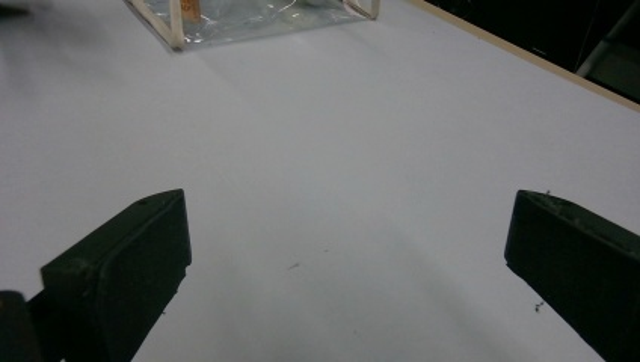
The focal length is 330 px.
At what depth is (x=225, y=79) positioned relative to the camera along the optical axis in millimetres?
271

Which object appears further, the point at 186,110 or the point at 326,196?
the point at 186,110

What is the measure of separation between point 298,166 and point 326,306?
0.305ft

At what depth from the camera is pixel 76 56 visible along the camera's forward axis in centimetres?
26.4

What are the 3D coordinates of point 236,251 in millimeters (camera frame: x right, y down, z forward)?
(-42, 36, 167)

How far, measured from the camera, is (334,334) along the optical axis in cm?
14.6

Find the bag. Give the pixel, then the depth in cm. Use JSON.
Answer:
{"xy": [249, 15], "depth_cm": 35.8}

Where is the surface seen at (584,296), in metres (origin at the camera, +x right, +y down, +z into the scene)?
(0.056, 0.024, 0.068)

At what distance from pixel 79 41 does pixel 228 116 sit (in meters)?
0.164

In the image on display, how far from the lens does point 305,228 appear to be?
0.182 m

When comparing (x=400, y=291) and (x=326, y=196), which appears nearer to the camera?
(x=400, y=291)

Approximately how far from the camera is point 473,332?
6.10 inches

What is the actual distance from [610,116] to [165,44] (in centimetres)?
43.0

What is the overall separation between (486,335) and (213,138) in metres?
0.194

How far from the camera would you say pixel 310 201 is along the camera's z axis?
7.69 inches

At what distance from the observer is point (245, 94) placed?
10.27 inches

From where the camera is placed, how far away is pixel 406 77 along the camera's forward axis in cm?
31.6
